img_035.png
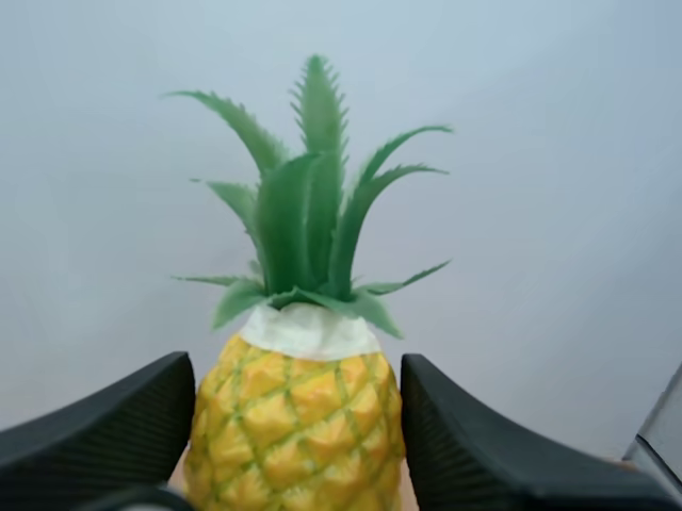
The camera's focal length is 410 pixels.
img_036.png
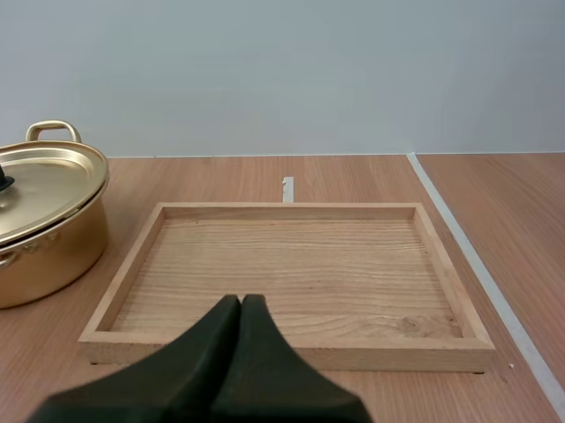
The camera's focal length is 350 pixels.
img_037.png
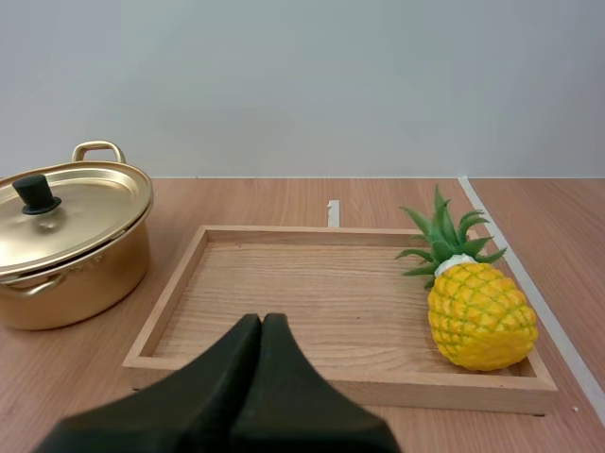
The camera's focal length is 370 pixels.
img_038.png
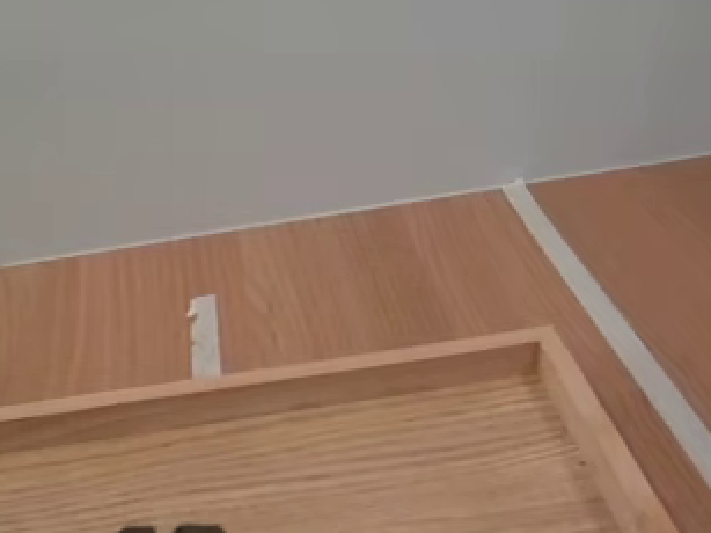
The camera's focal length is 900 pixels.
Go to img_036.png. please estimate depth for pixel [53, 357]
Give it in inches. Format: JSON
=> {"value_in": 9}
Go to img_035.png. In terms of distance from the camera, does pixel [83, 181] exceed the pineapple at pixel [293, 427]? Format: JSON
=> {"value": true}
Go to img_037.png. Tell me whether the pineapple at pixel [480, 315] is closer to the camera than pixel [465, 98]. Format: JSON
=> {"value": true}
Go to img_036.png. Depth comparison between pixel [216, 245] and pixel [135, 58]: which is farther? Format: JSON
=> {"value": "pixel [135, 58]"}
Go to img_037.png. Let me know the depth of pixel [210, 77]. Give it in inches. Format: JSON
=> {"value_in": 16}
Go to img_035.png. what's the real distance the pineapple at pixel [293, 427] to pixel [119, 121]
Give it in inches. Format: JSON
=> {"value_in": 12}
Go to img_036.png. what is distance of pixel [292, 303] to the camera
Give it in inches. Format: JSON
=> {"value_in": 10}
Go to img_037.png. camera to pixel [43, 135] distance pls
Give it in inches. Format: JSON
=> {"value_in": 19}
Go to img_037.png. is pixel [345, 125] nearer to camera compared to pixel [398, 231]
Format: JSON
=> {"value": false}
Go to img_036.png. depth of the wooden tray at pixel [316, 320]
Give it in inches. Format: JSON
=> {"value_in": 10}
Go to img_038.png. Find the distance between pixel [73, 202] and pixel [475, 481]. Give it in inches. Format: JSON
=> {"value_in": 10}
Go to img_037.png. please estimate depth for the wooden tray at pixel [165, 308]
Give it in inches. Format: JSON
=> {"value_in": 11}
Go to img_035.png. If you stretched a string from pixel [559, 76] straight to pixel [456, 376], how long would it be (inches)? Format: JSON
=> {"value_in": 12}
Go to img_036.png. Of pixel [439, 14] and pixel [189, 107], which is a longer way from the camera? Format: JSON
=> {"value": "pixel [189, 107]"}
